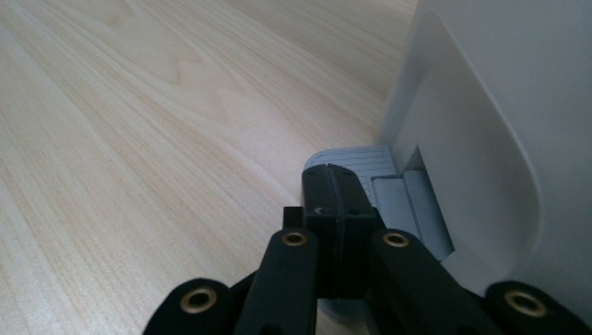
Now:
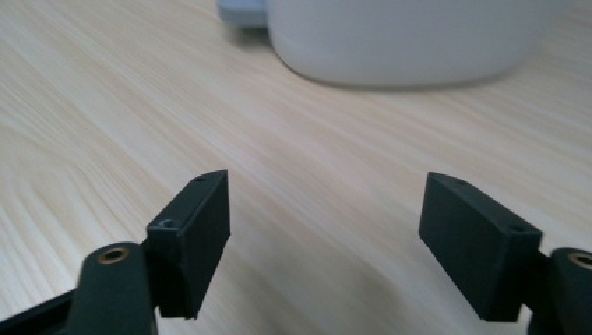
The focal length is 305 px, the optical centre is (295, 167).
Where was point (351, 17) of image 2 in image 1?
out of view
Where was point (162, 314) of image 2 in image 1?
on the gripper
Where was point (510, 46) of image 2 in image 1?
out of view
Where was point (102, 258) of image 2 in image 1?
on the gripper
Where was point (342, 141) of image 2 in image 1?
out of view
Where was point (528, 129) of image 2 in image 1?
out of view
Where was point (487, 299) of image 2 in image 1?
on the gripper
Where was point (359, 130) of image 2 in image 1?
out of view
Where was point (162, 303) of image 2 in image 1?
on the gripper
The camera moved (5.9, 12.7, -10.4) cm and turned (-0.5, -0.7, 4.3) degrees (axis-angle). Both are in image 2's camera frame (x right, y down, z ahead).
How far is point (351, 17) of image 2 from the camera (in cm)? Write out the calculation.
Same point in image 1: out of view, so can't triangulate
Depth by eye ≈ 15.6 cm
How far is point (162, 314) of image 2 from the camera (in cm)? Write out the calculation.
Same point in image 1: it moves with the camera, so can't triangulate
Depth by eye ≈ 6.7 cm
